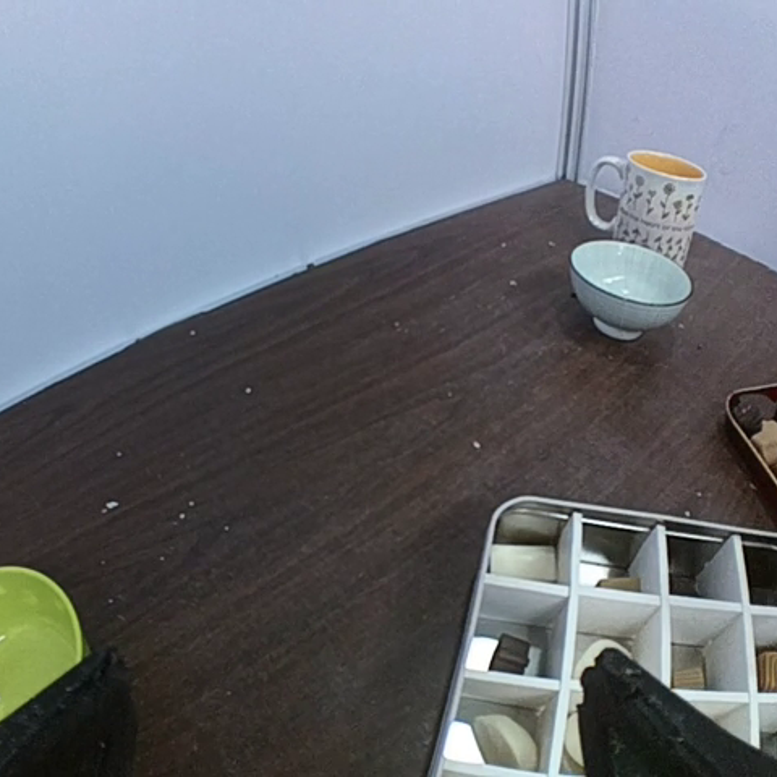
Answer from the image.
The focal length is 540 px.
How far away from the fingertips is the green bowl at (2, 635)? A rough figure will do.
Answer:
27 cm
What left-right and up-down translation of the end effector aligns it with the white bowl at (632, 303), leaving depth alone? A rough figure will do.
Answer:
right: 21 cm, up: 0 cm
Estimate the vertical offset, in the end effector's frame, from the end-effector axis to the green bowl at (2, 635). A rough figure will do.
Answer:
down: 14 cm
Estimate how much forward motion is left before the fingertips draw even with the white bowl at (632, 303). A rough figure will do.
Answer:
32 cm
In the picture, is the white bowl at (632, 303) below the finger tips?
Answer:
no
